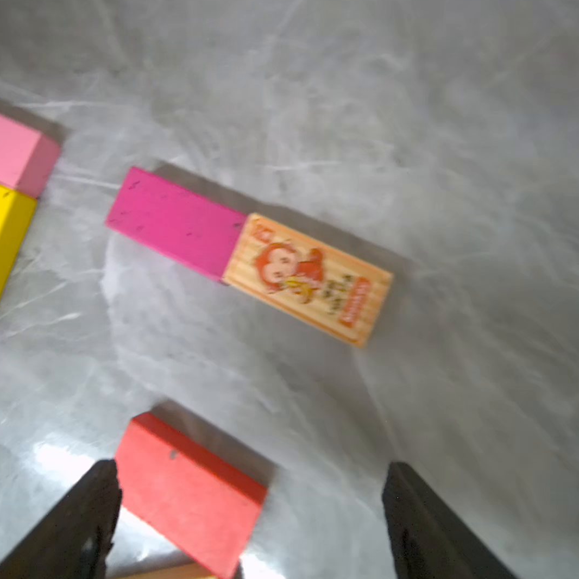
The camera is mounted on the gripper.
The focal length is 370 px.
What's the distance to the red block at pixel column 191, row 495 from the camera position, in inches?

5.5 in, roughly.

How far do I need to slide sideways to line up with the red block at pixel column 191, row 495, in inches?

Estimate: 0.9 in to the left.

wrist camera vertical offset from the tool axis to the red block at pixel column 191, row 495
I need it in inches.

I'd say 1.7 in down.

